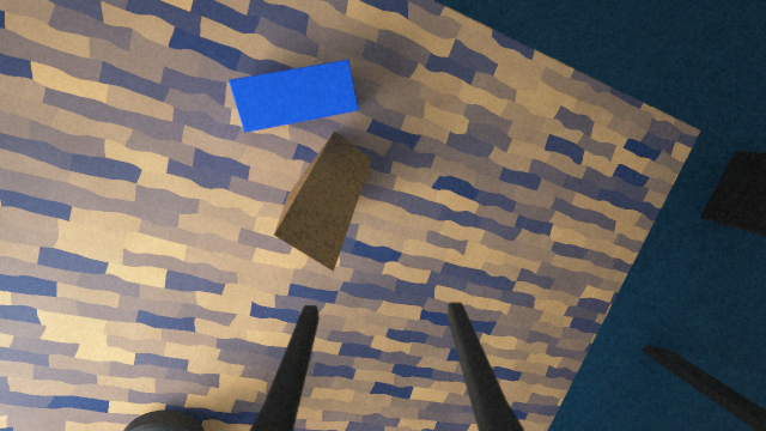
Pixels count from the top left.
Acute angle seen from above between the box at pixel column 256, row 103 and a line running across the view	11 deg
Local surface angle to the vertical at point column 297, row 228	32 deg
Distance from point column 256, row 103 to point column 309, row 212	0.10 m
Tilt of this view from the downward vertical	19 deg
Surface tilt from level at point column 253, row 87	0 deg
